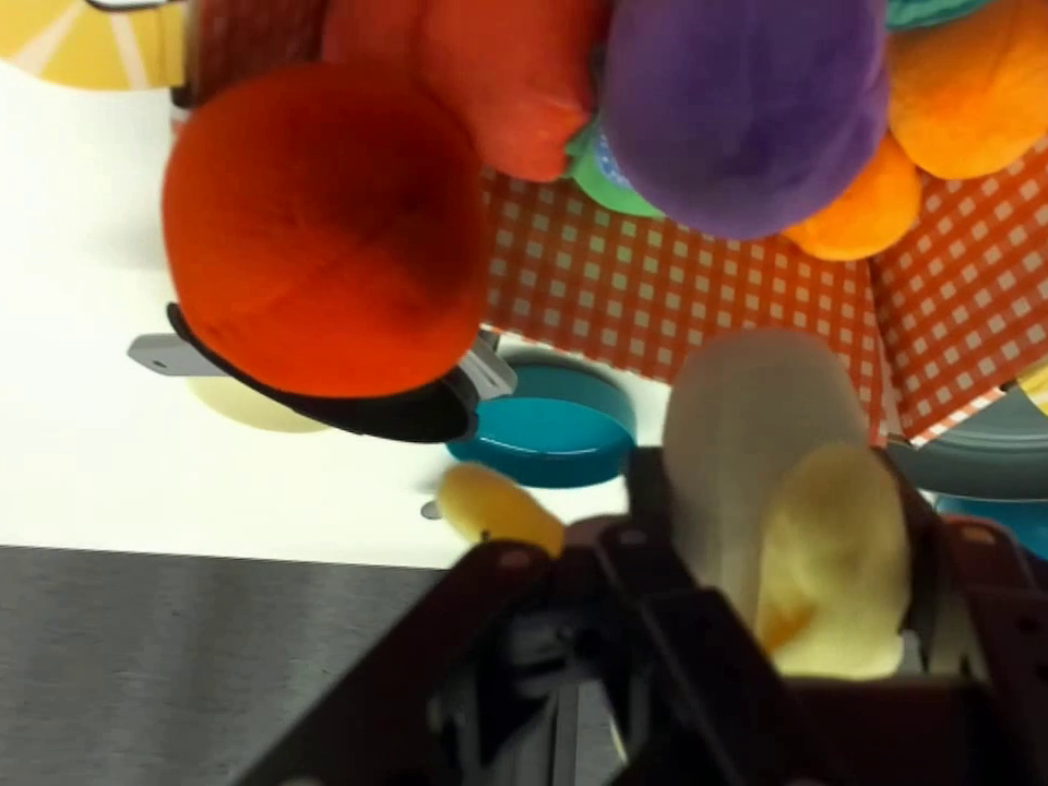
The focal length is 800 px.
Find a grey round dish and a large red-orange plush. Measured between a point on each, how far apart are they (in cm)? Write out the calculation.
Grey round dish: pixel (1036, 459), depth ≈ 49.0 cm
Large red-orange plush: pixel (328, 228), depth ≈ 17.8 cm
Difference in the image plane ≈ 33.6 cm
Depth difference = 49.0 - 17.8 = 31.2 cm
Total distance = sqrt(difference in the image plane^2 + depth difference^2) = sqrt(33.6^2 + 31.2^2) = 45.9 cm
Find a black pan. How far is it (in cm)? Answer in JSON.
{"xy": [400, 414], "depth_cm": 35.5}
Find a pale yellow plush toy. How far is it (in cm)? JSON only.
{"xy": [841, 568], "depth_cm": 13.0}
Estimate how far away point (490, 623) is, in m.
0.10
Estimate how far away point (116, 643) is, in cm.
117.1
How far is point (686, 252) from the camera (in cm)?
29.5
